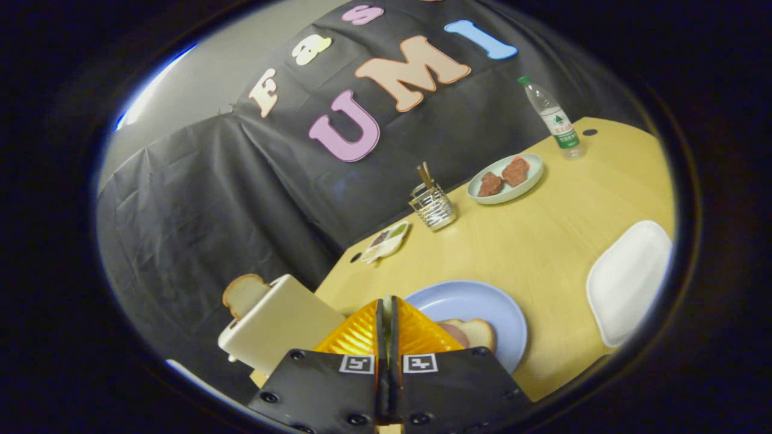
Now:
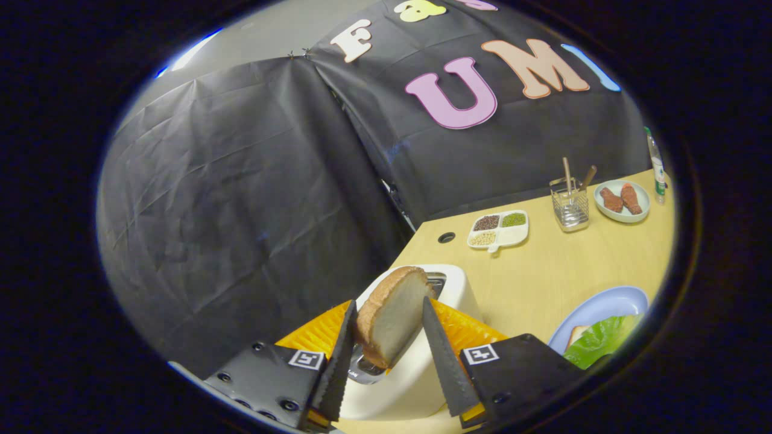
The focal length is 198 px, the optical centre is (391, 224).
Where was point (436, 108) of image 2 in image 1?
[335, 146]
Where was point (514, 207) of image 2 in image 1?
[405, 219]
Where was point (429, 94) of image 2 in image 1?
[327, 135]
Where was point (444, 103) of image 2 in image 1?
[340, 140]
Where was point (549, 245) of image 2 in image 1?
[418, 247]
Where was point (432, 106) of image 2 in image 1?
[332, 146]
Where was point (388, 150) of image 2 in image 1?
[306, 194]
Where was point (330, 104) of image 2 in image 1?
[255, 162]
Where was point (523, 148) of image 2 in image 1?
[411, 162]
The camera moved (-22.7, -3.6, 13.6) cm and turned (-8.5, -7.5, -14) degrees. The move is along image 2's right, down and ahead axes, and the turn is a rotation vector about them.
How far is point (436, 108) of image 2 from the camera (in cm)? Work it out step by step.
Match in image 1: (335, 146)
Lens distortion: too large to triangulate
Depth by eye: about 63.9 cm
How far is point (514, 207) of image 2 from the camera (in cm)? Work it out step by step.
Match in image 1: (405, 219)
Lens distortion: too large to triangulate
Depth by eye: about 55.5 cm
